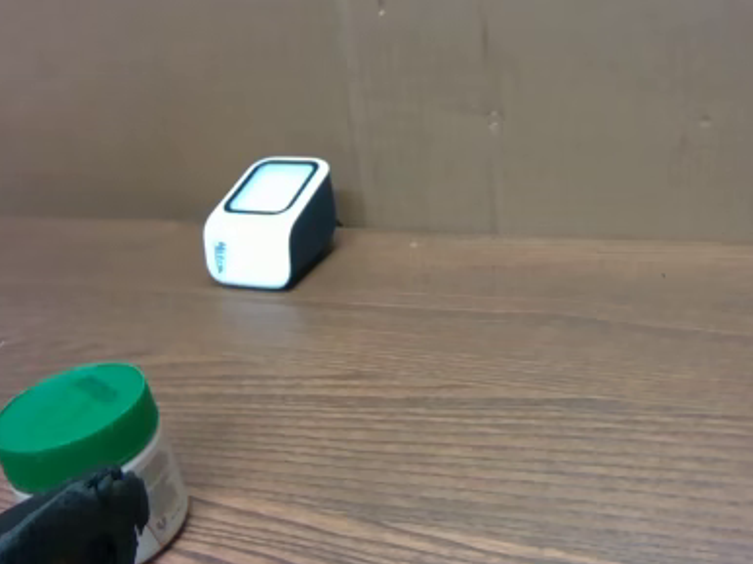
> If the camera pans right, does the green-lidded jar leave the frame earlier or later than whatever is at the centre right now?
Earlier.
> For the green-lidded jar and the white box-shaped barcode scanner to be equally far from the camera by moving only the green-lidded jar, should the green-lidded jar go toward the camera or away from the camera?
Away from the camera.
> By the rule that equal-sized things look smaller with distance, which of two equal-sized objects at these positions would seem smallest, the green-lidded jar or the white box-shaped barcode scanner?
The white box-shaped barcode scanner.
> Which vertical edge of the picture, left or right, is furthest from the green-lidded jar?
Right.
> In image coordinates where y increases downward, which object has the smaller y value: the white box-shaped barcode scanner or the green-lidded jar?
The white box-shaped barcode scanner.
